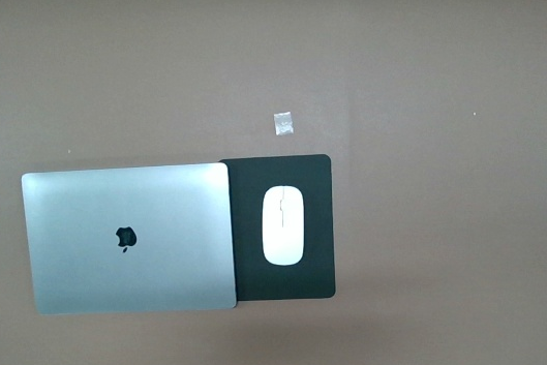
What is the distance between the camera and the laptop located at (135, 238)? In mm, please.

The laptop located at (135, 238) sits about 573 millimeters away.

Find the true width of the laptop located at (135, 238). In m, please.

0.207 meters or so.

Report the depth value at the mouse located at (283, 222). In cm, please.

The depth is 57.4 centimeters.

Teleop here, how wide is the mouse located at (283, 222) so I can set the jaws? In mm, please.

59 millimeters wide.

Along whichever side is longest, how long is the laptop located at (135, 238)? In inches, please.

Around 11.7 inches, longest side.

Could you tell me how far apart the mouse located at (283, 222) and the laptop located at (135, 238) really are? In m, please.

They're about 0.213 meters apart.

